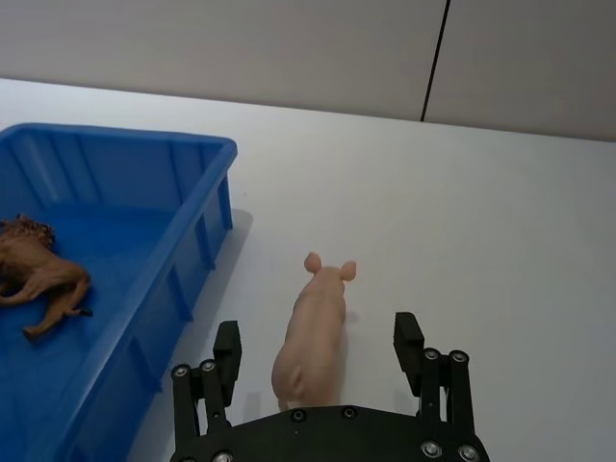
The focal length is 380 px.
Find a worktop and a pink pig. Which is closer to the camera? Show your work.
Worktop: pixel (500, 220), depth ≈ 33.2 cm
Pink pig: pixel (313, 319), depth ≈ 18.5 cm
Comparison: 18.5 < 33.2
Closer: pink pig
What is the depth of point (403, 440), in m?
0.102
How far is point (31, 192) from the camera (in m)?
0.300
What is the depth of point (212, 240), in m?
0.269
